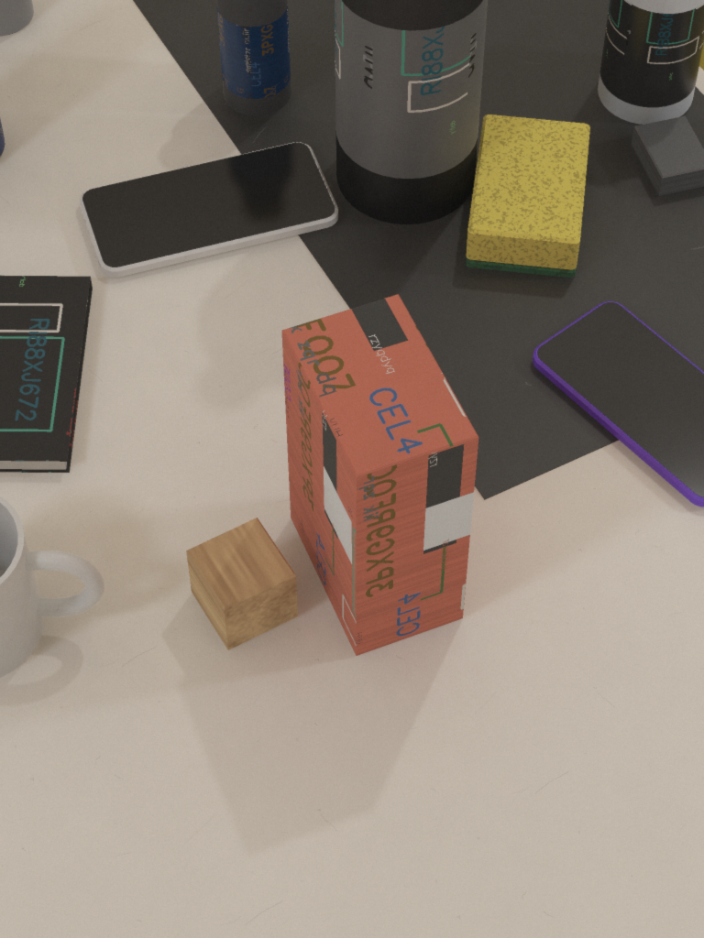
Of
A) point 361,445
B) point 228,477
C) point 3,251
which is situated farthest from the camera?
point 3,251

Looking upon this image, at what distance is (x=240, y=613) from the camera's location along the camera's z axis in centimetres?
97.1

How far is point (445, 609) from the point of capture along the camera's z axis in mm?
989

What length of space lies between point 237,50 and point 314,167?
87mm

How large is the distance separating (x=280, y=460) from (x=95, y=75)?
1.128ft

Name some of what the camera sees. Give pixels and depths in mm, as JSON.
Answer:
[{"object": "phone", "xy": [207, 209], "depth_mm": 1170}]

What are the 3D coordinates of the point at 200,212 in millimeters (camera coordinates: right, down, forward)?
(-94, -159, 1169)

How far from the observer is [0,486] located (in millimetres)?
1056

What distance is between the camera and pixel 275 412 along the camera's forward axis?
3.567 feet

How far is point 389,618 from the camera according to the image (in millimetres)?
974

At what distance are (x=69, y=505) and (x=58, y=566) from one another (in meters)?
0.106

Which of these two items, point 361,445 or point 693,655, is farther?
point 693,655

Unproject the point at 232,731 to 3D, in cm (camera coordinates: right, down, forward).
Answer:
(-6.1, 13.4, 96.5)

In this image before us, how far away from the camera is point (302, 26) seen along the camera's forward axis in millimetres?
1283

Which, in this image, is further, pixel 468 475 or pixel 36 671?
pixel 36 671

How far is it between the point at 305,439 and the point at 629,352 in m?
0.251

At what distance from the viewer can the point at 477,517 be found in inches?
41.09

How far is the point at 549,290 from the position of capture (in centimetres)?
114.1
